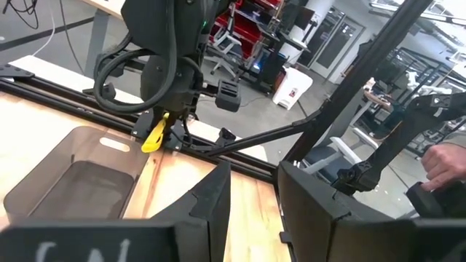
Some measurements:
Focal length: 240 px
Q1. Is the yellow marker @ (151,145) on the gripper's right or left side?
A1. Left for the yellow marker @ (151,145).

Q2. how far ahead along the gripper direction is the yellow marker @ (151,145)
A2. About 166 mm.

